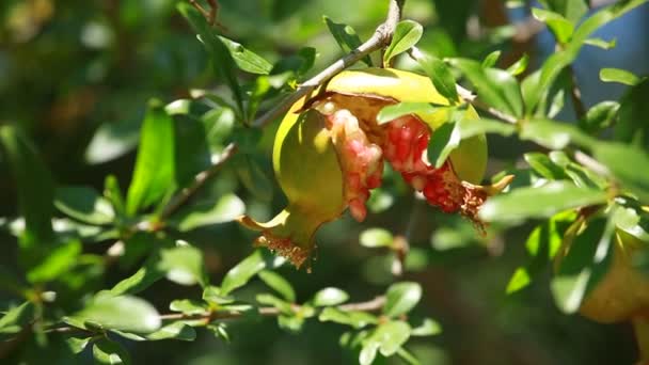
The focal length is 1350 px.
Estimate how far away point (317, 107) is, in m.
0.464
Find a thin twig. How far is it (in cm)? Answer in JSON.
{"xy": [199, 181], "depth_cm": 51.3}
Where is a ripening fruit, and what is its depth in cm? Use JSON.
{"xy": [360, 154], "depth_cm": 45.9}
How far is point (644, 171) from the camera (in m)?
0.386
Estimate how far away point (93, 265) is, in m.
0.404
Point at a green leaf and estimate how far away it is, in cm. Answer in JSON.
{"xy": [539, 202], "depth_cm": 39.3}
